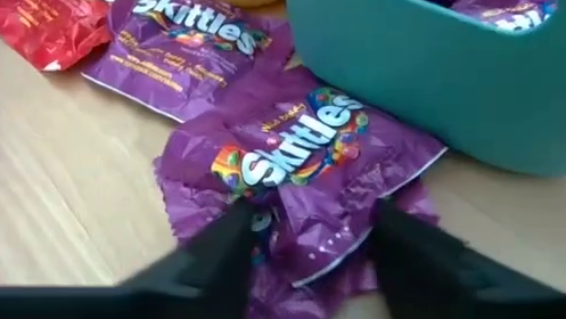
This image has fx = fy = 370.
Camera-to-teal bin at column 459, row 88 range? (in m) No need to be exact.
0.11
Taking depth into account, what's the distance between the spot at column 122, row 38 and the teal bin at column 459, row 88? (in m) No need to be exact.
0.13
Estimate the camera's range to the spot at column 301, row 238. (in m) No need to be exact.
0.10
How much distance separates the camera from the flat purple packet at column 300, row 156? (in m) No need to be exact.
0.11
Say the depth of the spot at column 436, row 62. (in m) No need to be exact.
0.11
